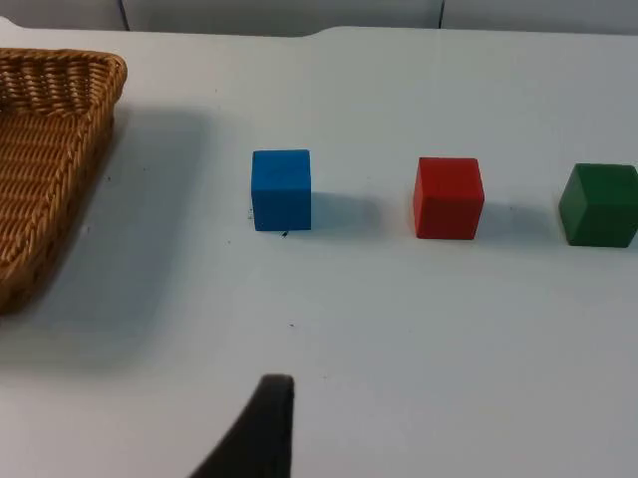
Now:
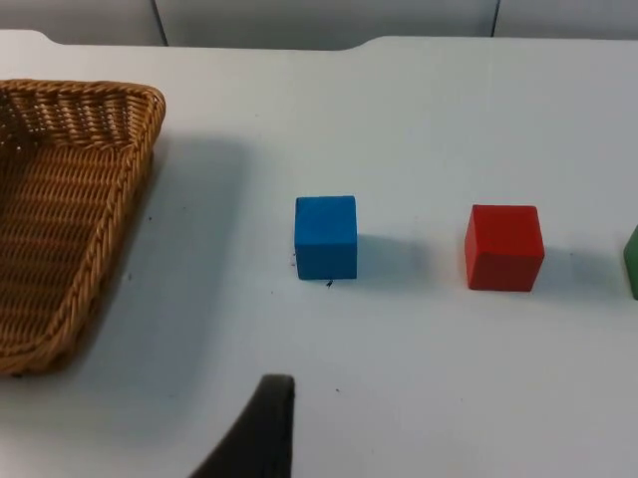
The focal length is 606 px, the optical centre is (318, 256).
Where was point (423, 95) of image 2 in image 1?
[375, 75]
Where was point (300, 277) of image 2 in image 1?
[257, 228]
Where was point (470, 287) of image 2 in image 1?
[417, 236]
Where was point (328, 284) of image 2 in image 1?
[283, 234]
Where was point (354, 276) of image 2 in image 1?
[309, 227]
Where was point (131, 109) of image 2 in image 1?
[93, 76]
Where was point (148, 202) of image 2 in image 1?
[108, 164]
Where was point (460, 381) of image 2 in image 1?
[408, 315]
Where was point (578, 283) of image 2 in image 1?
[517, 231]
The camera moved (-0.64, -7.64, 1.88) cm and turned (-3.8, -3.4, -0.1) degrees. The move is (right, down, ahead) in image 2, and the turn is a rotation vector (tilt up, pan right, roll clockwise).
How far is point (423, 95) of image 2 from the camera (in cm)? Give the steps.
Same point in image 1: (375, 75)
Lens distortion: small
Without the rotation = (375, 75) rotated by (3.8, 3.4, 0.1) degrees = (414, 29)
Disparity in y = 29 - 95 = -66 px
Pixels from centre = 29 - 256 = -227 px
Depth = (focal length * move down - pixels from centre * move ahead) / disparity = (606 * (-7.64) - (-227) * 1.88) / (-66) = (-4629.84 - (-426.76)) / (-66) = -4203.08 / (-66) = 63.7 cm
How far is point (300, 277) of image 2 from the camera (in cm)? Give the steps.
Same point in image 1: (257, 228)
Lens distortion: small
Without the rotation = (257, 228) rotated by (3.8, 3.4, 0.1) degrees = (293, 188)
Disparity in y = 188 - 277 = -89 px
Pixels from centre = 188 - 256 = -68 px
Depth = (focal length * move down - pixels from centre * move ahead) / disparity = (606 * (-7.64) - (-68) * 1.88) / (-89) = (-4629.84 - (-127.84)) / (-89) = -4502 / (-89) = 50.6 cm
